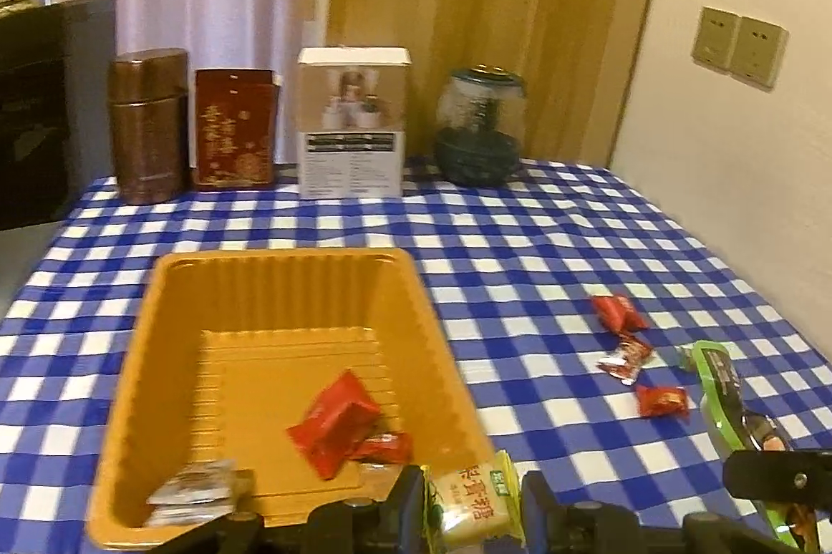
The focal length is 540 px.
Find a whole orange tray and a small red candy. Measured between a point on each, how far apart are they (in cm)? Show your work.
Whole orange tray: pixel (245, 335), depth ≈ 42.0 cm
Small red candy: pixel (615, 309), depth ≈ 48.5 cm
Difference across the image ≈ 32.4 cm
Depth difference = 48.5 - 42.0 = 6.5 cm
Total distance = √(difference across the image² + depth difference²) = √(32.4² + 6.5²) = 33.0 cm
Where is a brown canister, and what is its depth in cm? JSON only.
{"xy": [150, 80], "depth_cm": 49.6}
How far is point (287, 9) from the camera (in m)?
1.20
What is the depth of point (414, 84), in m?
0.71
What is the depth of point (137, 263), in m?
0.47
